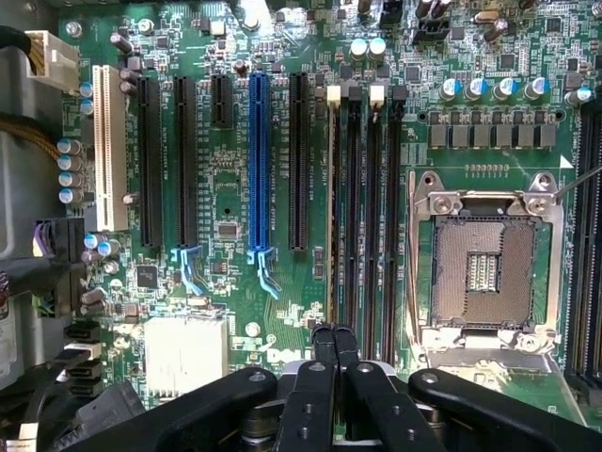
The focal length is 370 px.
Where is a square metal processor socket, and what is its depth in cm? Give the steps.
Position in the image: (484, 265)
Edge pixels: (481, 327), (487, 217)
Span in pixels = √((487 − 481)² + (327 − 217)²) = 110 px
True span ≈ 5.7 cm
Depth = focal length × true span / span in pixels = 370 × 5.7 / 110 = 19.2 cm
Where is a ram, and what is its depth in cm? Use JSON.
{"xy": [334, 208], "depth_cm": 19.5}
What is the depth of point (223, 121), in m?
0.191
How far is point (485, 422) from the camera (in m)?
0.086
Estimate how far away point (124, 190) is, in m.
0.202
